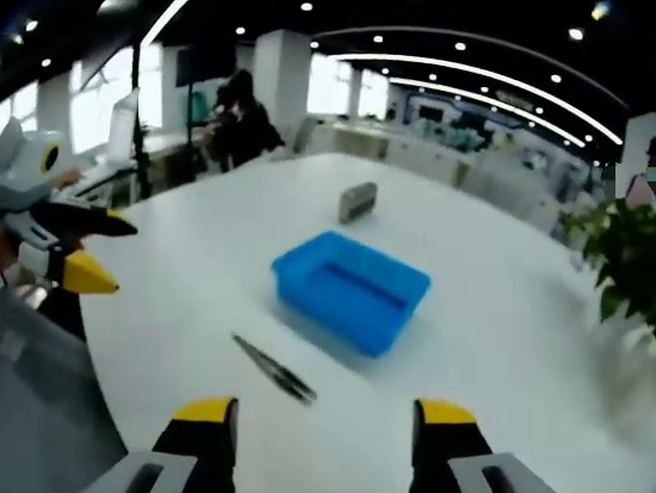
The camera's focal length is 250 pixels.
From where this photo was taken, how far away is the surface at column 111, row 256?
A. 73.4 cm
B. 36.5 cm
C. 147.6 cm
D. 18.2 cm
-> B
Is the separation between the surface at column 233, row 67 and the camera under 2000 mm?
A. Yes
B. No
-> A
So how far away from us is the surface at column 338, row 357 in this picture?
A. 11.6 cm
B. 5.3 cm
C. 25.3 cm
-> C
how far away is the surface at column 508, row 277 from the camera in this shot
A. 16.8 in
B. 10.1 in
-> A
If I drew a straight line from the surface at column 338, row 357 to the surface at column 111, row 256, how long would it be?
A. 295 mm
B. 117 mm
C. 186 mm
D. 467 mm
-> D
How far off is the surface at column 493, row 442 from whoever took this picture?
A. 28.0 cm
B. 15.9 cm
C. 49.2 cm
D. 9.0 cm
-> B
